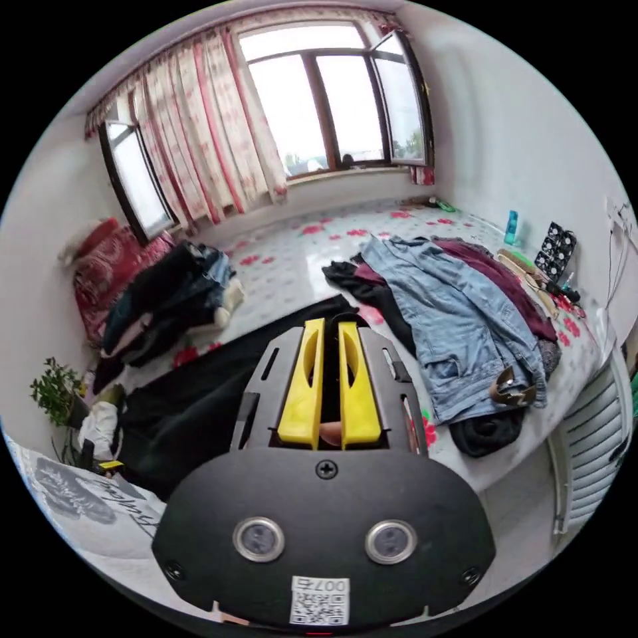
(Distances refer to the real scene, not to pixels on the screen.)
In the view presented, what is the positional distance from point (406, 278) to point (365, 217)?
3.412 ft

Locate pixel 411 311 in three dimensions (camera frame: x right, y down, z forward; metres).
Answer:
(0.295, -0.045, 0.551)

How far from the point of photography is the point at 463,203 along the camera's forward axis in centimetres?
120.9

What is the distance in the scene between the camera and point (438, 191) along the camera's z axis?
1.422 metres

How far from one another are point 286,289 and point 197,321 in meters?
0.406

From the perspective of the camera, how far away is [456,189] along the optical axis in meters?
1.194

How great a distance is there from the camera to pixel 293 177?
1.420 meters

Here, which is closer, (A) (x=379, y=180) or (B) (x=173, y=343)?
(B) (x=173, y=343)

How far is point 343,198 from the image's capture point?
1493mm

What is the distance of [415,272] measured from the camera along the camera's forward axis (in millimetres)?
634

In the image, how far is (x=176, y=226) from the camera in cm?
132.8

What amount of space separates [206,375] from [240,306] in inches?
14.05

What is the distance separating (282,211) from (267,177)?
341 mm

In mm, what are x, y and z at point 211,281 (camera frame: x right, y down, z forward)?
(-403, -165, 622)

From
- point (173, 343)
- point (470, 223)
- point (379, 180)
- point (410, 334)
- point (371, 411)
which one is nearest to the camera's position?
point (371, 411)

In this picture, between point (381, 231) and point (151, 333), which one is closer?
point (151, 333)

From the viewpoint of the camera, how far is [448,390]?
365 mm

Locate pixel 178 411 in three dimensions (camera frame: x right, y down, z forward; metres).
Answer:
(-0.459, 0.282, 0.471)

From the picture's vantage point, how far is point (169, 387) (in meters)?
0.546

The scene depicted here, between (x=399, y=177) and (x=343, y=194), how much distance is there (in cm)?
60.8

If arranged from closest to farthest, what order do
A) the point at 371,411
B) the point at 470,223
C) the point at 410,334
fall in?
the point at 371,411
the point at 410,334
the point at 470,223

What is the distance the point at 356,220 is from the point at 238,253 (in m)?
0.966

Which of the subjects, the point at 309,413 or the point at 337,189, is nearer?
the point at 309,413
